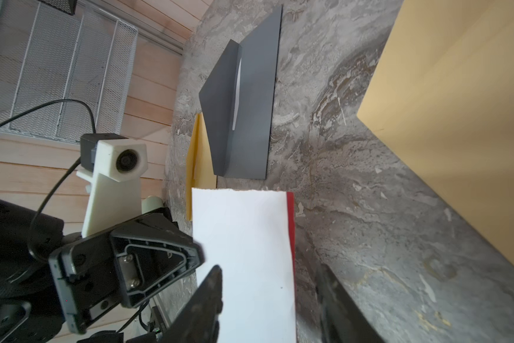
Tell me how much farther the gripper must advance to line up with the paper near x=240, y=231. 3.5cm
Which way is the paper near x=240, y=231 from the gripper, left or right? left
